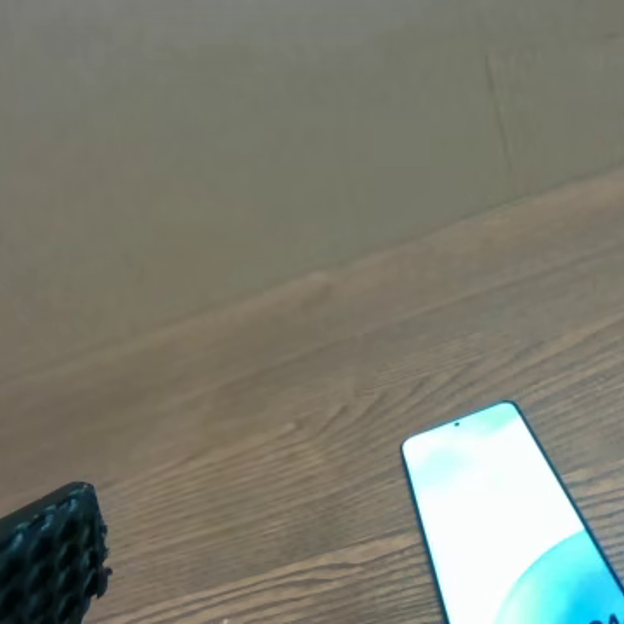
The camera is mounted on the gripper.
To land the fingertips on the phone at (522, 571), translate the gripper 6.5 centimeters right, 13.9 centimeters down and 10.2 centimeters forward.
